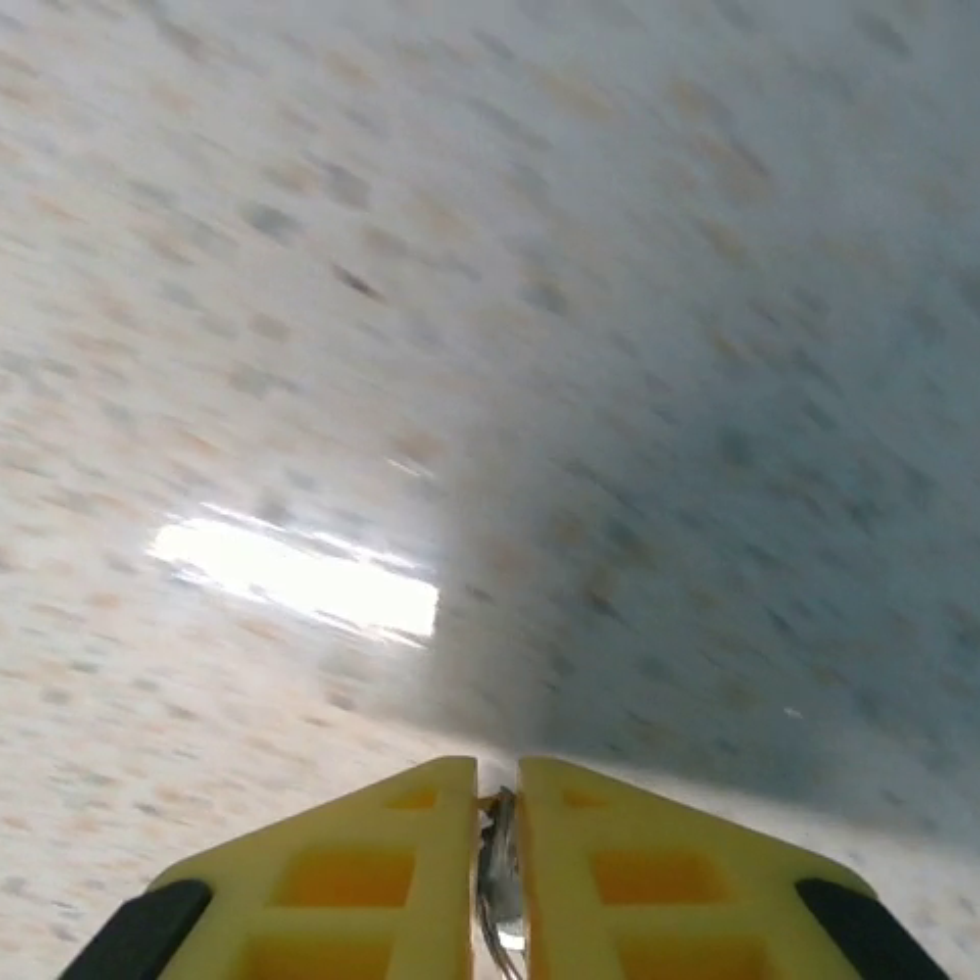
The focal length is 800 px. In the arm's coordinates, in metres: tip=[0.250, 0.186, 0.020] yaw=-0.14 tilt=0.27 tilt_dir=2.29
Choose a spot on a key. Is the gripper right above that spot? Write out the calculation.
Key: at (497, 899)
Where the gripper would land: (513, 742)
Gap right in the picture ≈ -0.001 m
Gap up in the picture ≈ -0.021 m
Picture right, in the arm's axes = (cos(yaw), sin(yaw)) = (cos(-0.14), sin(-0.14)) = (0.990, -0.140)
Picture up, in the arm's axes = (-sin(yaw), cos(yaw)) = (0.140, 0.990)
Move = gap right × picture right + gap up × picture up = -0.001 × (0.990, -0.140) + (-0.021) × (0.140, 0.990) = (-0.004, -0.021) m
Goal = tip + move = (0.250, 0.186) + (-0.004, -0.021) = (0.246, 0.165) m
Length of the move = √((-0.004)² + (-0.021)²) = 0.021 m
Lined up (within 0.02 m)? 0.021 ≥ 0.02, so no
